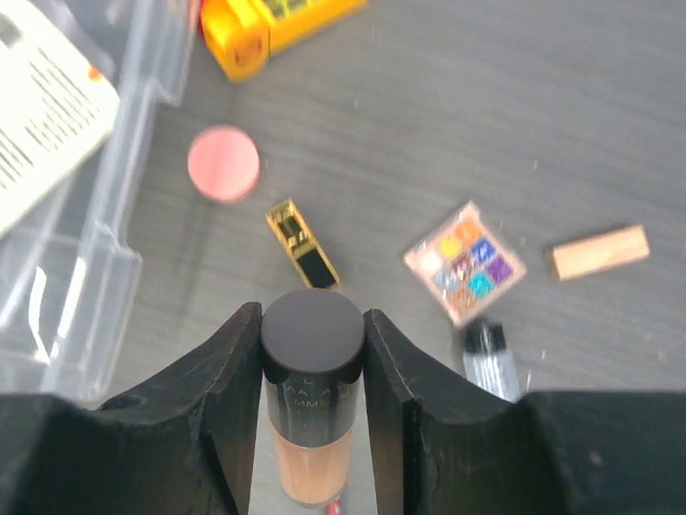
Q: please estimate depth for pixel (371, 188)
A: approximately 376 millimeters
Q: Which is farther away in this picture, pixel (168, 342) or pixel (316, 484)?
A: pixel (168, 342)
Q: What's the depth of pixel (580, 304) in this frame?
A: approximately 379 millimeters
